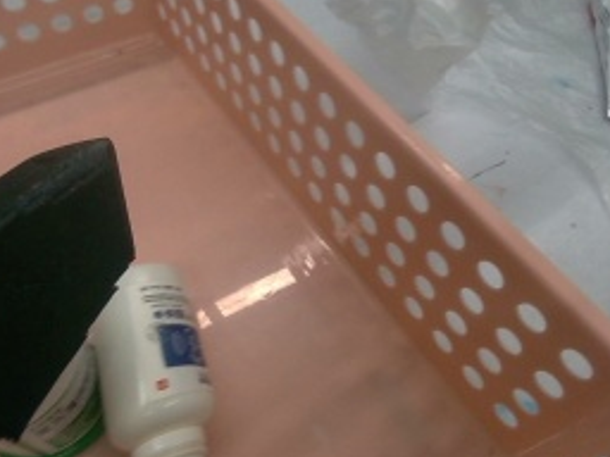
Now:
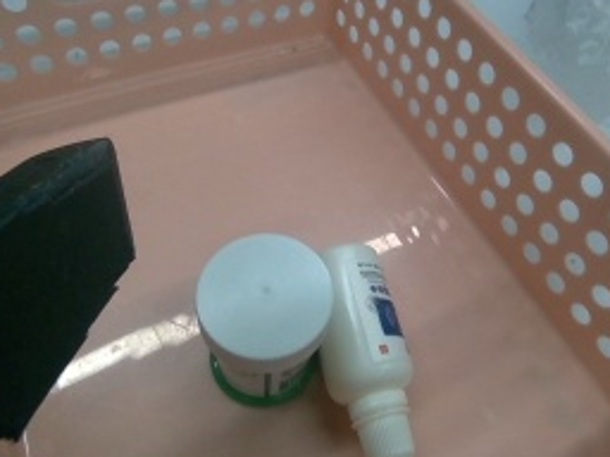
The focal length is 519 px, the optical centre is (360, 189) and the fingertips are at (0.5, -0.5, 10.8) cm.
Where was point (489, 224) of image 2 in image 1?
[323, 220]
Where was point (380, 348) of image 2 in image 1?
[157, 385]
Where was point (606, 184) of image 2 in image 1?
[398, 165]
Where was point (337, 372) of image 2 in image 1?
[113, 417]
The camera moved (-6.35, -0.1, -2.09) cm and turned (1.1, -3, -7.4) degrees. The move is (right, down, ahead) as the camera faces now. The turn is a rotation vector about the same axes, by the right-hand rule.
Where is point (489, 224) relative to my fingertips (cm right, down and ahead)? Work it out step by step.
In image 1: (323, 220)
Lens distortion: small
Corrected for the turn = (323, 220) rotated by (-1.1, 3, 7.4) degrees = (346, 227)
Parallax in x = 346 - 489 = -143 px
Pixels from centre = 346 - 360 = -14 px
Depth = (focal length × move right - pixels from centre × move ahead) / parallax = (519 × (-6.35) - (-14) × (-2.09)) / (-143) = (-3295.65 - 29.26) / (-143) = -3324.91 / (-143) = 23.3 cm
Right of the camera = (x - centre x) × depth / focal length = (489 - 360) × 23.3 / 519 = 5.8 cm
Down from the camera = (y - centre y) × depth / focal length = (224 - 189) × 23.3 / 519 = 1.6 cm
Offset = (right, down, depth) - fingertips = (5.8, 1.6, 23.3) - (0.5, -0.5, 10.8) = (5.3, 2.1, 12.5) cm
Between the fingers? no
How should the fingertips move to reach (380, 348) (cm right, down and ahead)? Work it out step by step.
In image 1: (157, 385)
Lens distortion: small
Corrected for the turn = (157, 385) rotated by (-1.1, 3, 7.4) degrees = (163, 367)
Parallax in x = 163 - 380 = -217 px
Pixels from centre = 163 - 360 = -197 px
Depth = (focal length × move right - pixels from centre × move ahead) / parallax = (519 × (-6.35) - (-197) × (-2.09)) / (-217) = (-3295.65 - 411.73) / (-217) = -3707.38 / (-217) = 17.1 cm
Right of the camera = (x - centre x) × depth / focal length = (380 - 360) × 17.1 / 519 = 0.7 cm
Down from the camera = (y - centre y) × depth / focal length = (348 - 189) × 17.1 / 519 = 5.2 cm
Offset = (right, down, depth) - fingertips = (0.7, 5.2, 17.1) - (0.5, -0.5, 10.8) = (0.2, 5.7, 6.3) cm
Between the fingers? no
